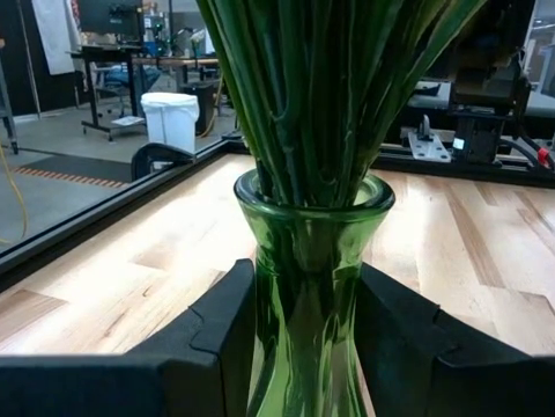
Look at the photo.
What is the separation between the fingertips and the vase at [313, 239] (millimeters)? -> 32 mm
